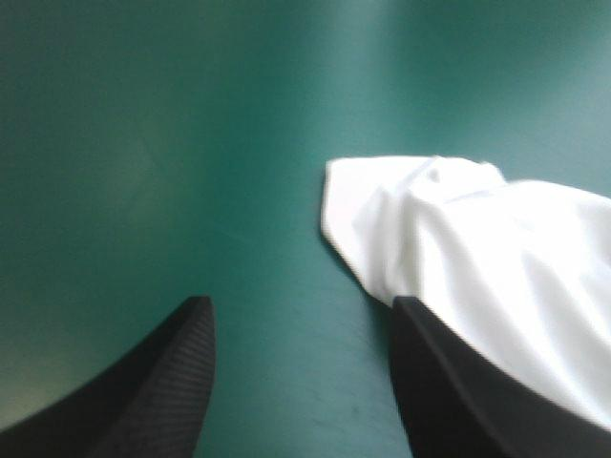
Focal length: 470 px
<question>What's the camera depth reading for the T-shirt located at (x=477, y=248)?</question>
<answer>Around 0.325 m.</answer>
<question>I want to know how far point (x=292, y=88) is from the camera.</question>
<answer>Around 0.380 m.</answer>
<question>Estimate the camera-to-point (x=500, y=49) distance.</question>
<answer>Around 0.441 m.</answer>
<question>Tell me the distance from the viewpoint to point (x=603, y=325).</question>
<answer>Around 0.310 m.</answer>
